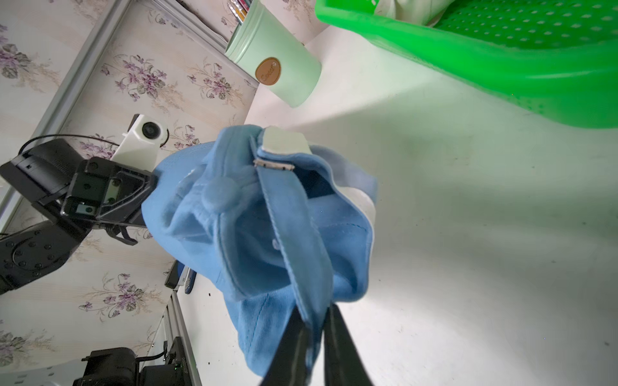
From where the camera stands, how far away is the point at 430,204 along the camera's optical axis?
187 millimetres

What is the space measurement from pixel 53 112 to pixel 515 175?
822 mm

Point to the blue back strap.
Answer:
(291, 234)

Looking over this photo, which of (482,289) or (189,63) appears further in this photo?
(189,63)

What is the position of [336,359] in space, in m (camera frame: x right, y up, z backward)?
(0.008, -0.047, -0.064)

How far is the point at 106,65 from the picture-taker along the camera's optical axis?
561mm

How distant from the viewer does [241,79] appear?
2.546ft

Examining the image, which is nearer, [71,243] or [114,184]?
[114,184]

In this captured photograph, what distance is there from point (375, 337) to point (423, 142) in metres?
0.17

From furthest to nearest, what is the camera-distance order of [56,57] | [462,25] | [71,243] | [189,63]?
[189,63] → [56,57] → [71,243] → [462,25]

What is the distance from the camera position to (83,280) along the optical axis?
22.27 inches

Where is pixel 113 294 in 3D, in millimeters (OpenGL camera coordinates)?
(-552, -269, -604)

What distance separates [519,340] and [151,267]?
0.81 metres

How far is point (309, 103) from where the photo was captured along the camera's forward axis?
42.3 cm

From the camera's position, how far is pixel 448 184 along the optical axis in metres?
0.18

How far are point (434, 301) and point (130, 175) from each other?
0.34 metres

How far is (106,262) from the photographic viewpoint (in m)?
0.59

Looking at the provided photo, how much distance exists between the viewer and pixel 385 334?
17.8cm
